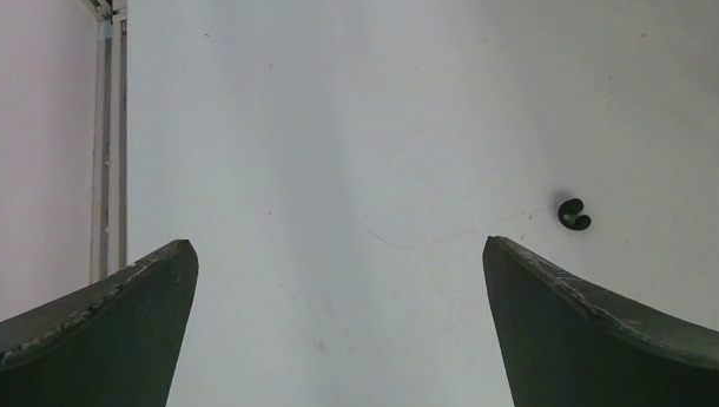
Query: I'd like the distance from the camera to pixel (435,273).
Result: Roughly 42.9cm.
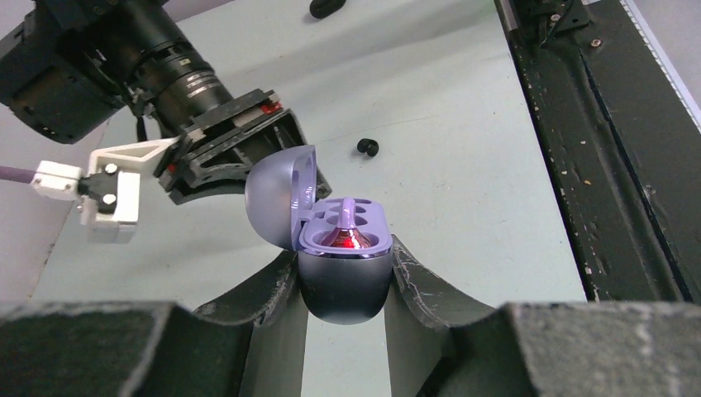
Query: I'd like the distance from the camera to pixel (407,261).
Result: Roughly 10.8cm.
